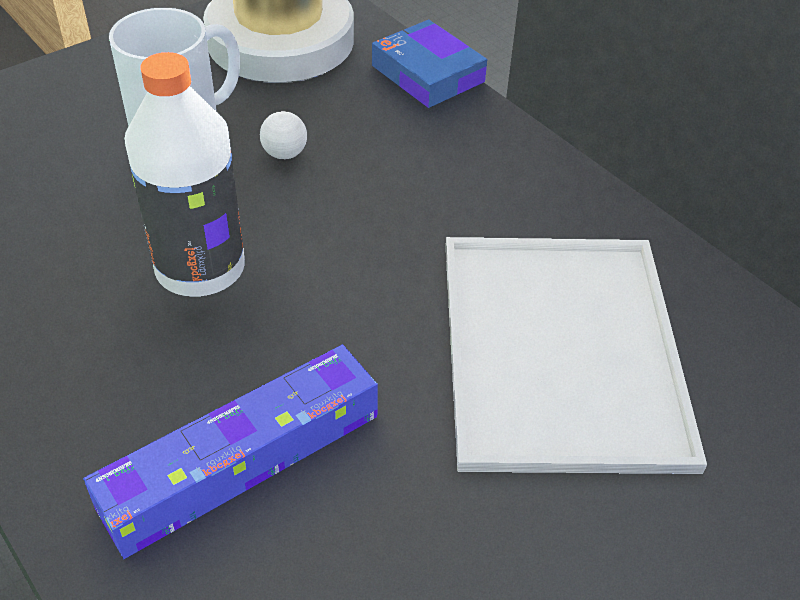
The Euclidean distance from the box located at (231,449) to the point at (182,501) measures 4 cm.
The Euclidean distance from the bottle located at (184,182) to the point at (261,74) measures 29 cm.
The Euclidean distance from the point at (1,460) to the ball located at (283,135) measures 34 cm.
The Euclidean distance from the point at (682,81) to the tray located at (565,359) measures 62 cm.
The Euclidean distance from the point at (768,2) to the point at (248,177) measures 60 cm.
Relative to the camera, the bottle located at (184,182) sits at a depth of 64 cm.
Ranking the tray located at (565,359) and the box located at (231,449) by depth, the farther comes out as the tray.
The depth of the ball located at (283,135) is 80 cm.
